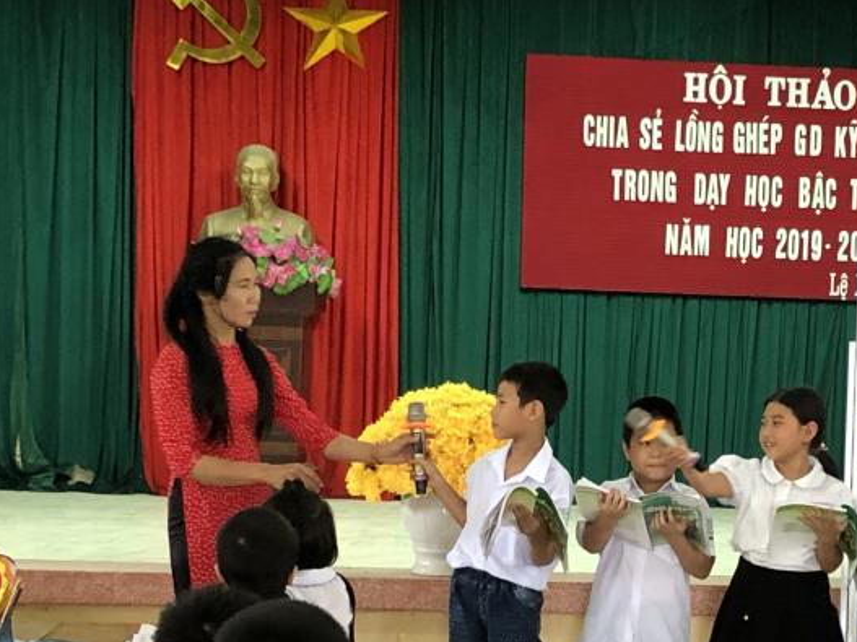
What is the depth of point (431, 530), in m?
6.070
